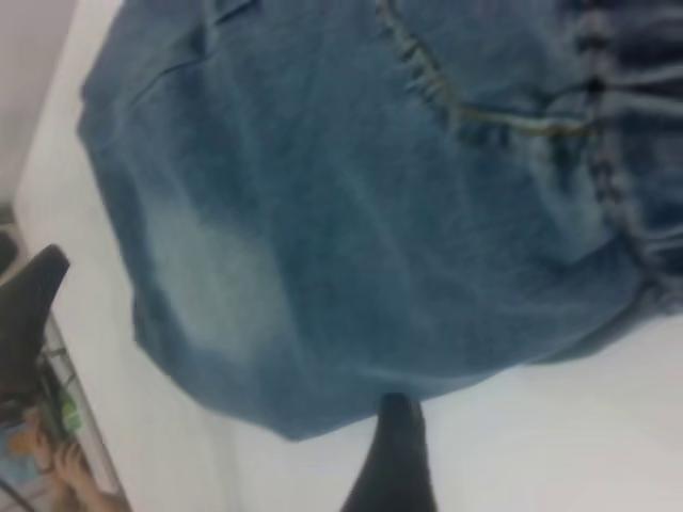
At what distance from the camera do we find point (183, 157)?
32.1cm

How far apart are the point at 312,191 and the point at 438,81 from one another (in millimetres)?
78

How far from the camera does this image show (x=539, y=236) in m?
0.197

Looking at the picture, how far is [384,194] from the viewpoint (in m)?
0.241

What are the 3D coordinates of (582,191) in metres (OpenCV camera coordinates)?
(0.069, -0.020, 0.183)

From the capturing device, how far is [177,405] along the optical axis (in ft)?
1.898

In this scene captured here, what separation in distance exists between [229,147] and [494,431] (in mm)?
168

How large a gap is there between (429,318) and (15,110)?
579 mm

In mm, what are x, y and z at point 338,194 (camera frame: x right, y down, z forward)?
(1, -27, 259)

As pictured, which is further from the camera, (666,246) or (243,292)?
(243,292)

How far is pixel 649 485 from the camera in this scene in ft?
0.684

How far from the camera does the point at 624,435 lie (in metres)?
0.210

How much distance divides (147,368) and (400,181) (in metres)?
0.451

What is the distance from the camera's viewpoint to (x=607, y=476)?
22.0cm

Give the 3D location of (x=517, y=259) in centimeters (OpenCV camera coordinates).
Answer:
(5.7, -0.1, 20.4)

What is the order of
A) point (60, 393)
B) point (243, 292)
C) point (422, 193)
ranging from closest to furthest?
1. point (422, 193)
2. point (243, 292)
3. point (60, 393)

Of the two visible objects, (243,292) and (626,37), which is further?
(243,292)

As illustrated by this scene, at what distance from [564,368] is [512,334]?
0.074 feet

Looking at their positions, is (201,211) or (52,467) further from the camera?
(52,467)

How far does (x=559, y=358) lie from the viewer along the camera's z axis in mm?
218

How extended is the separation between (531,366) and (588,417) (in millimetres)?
25

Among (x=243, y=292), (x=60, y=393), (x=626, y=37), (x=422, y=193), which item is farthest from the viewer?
(x=60, y=393)

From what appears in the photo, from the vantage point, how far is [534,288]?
20.2 cm
